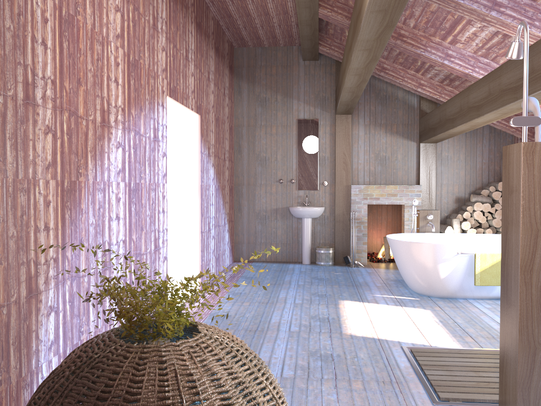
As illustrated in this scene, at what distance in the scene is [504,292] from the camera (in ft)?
8.46

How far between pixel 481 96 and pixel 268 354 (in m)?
3.38

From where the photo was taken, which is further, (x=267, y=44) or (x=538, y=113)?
(x=267, y=44)

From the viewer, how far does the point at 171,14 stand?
4.67m

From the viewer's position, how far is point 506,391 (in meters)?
2.54

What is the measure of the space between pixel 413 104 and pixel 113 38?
5.57 m

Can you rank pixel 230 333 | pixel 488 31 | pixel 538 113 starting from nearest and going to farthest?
pixel 230 333
pixel 538 113
pixel 488 31

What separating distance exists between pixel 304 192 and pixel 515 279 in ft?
18.3

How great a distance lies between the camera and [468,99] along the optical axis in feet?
17.1

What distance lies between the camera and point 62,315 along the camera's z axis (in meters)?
2.73

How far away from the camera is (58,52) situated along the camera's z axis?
2.68 meters

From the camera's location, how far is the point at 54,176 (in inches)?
104

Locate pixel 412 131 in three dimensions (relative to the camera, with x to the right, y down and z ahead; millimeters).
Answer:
(2337, -1170, 7718)

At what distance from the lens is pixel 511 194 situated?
8.15 ft

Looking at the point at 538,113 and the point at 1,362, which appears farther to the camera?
the point at 538,113

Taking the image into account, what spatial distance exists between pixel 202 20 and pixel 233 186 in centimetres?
289

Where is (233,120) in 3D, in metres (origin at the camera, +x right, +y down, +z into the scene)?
(-0.63, -1.40, 7.92)

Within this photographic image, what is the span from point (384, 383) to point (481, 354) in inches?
38.8

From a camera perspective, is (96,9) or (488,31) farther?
(488,31)

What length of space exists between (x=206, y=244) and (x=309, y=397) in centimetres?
358

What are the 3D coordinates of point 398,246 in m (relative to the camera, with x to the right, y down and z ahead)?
(1.47, 0.50, 5.39)

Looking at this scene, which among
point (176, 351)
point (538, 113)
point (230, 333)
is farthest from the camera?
point (538, 113)

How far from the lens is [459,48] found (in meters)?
5.46
